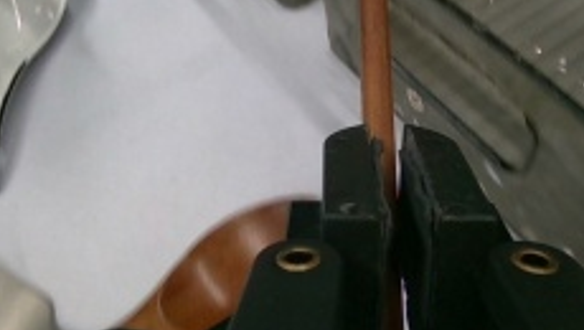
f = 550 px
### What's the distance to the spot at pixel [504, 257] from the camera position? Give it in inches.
Approximately 3in.

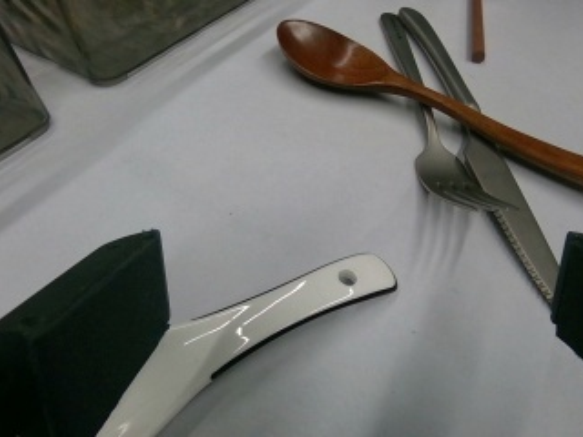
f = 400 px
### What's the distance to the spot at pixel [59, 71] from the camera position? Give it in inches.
Approximately 8in.

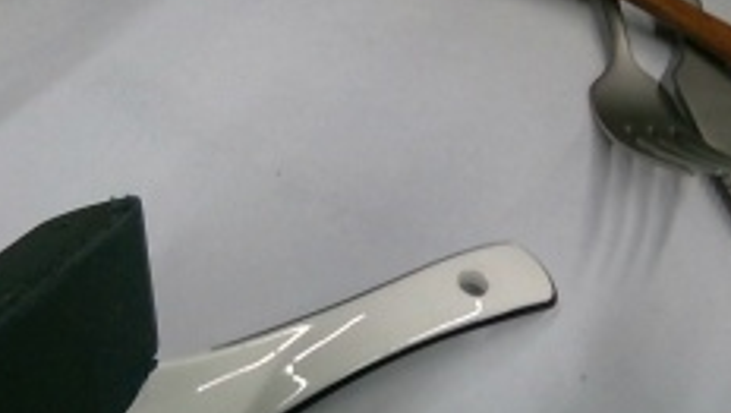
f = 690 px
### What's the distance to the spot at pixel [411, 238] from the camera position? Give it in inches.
Approximately 6in.

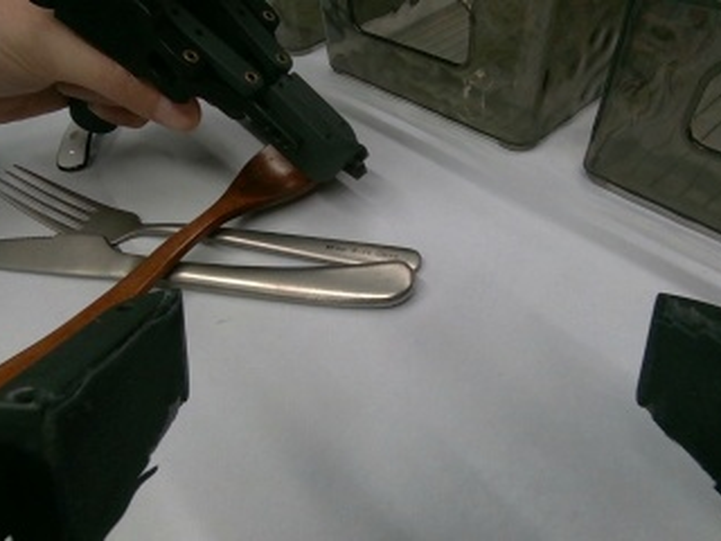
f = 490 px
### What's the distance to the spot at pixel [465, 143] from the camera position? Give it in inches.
Approximately 9in.

